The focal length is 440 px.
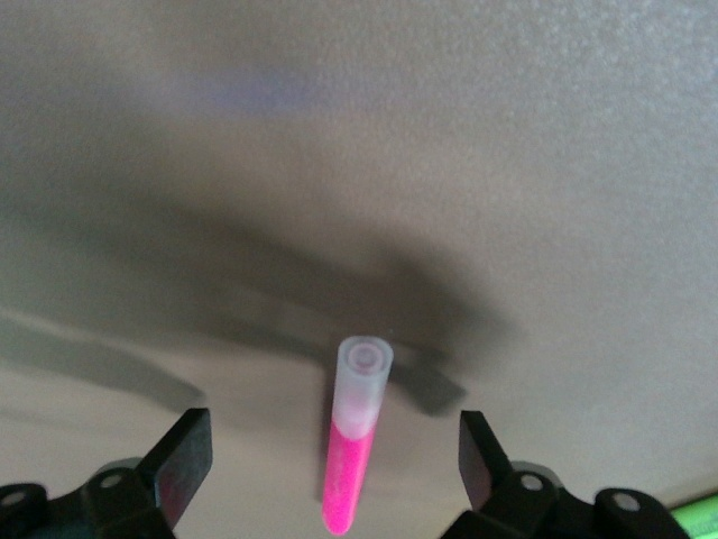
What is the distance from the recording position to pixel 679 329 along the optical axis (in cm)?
12.1

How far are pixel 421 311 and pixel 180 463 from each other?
0.085 metres

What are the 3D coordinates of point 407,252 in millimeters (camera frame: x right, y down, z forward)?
(11, -5, 103)

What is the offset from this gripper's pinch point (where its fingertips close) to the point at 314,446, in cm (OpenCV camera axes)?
(-0.8, 0.6, 0.7)

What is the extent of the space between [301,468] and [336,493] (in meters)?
0.021

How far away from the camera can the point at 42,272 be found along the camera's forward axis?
109mm

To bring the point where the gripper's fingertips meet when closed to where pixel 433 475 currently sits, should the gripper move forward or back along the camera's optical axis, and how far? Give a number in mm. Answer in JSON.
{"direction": "forward", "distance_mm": 24}

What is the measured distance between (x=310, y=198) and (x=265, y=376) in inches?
2.75

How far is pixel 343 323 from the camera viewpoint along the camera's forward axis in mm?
121

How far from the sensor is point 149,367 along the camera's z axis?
13.7cm

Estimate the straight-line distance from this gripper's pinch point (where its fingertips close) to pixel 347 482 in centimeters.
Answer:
1.7

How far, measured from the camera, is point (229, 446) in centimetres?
17.2

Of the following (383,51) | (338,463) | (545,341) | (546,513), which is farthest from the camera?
(338,463)

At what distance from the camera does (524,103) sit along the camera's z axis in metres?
0.079

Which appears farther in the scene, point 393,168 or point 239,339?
point 239,339

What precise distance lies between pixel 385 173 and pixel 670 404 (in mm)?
134

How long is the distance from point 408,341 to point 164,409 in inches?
3.65

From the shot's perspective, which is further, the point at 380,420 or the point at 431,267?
the point at 380,420

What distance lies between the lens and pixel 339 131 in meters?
0.083

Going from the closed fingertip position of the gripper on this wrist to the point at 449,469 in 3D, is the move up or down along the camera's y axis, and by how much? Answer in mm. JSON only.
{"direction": "down", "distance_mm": 21}

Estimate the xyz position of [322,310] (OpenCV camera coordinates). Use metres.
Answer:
(-0.011, 0.010, 0.117)

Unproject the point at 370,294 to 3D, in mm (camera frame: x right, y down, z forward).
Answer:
(2, 5, 113)

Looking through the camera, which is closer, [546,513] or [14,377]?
[546,513]

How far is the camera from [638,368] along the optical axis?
0.440 feet

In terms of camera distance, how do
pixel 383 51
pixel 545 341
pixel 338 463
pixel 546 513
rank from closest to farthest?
1. pixel 383 51
2. pixel 546 513
3. pixel 545 341
4. pixel 338 463

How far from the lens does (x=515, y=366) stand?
0.134 metres

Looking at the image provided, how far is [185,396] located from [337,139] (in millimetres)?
108
